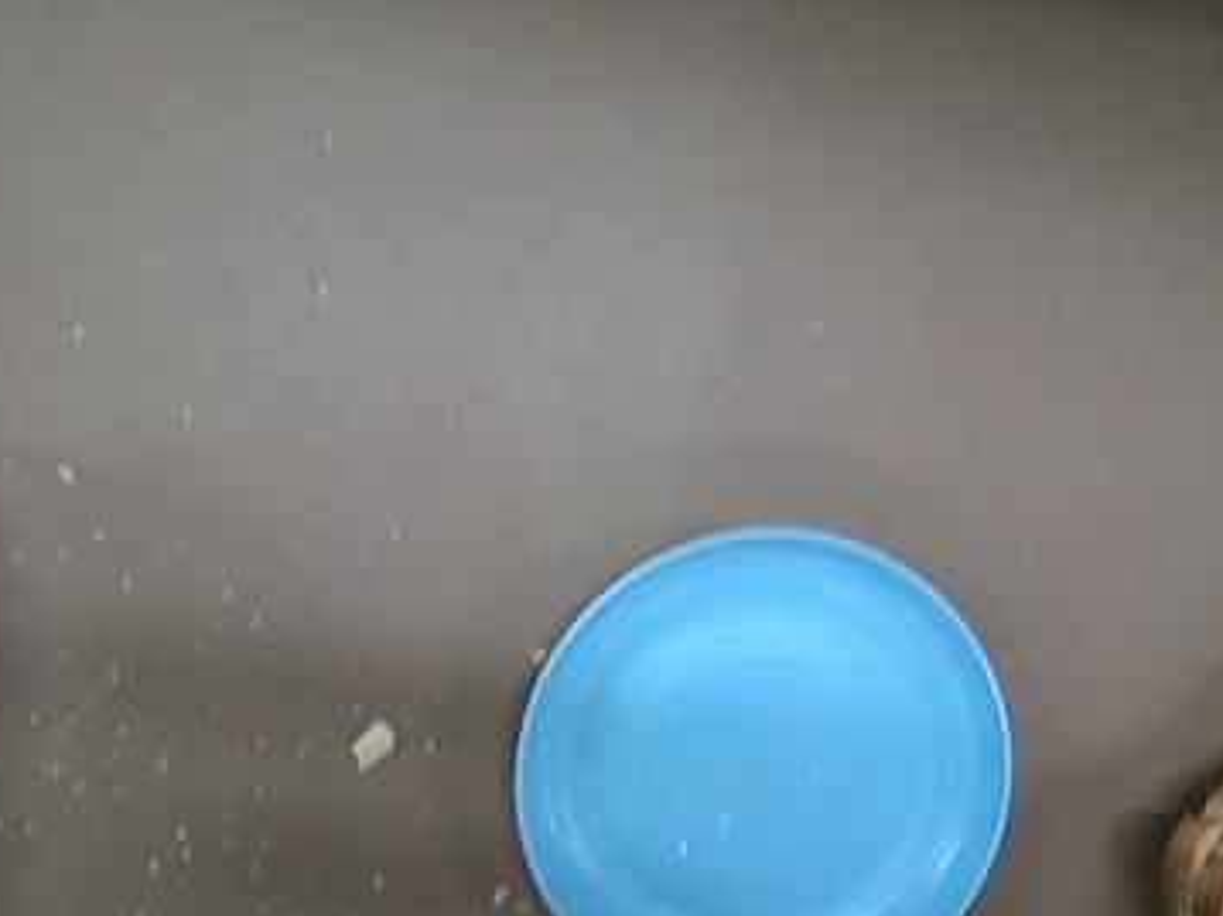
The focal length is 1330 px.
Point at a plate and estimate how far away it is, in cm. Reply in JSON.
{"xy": [766, 750], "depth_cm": 53.7}
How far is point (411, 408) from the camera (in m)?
0.517
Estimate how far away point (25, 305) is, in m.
0.499
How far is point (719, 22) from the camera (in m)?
0.511
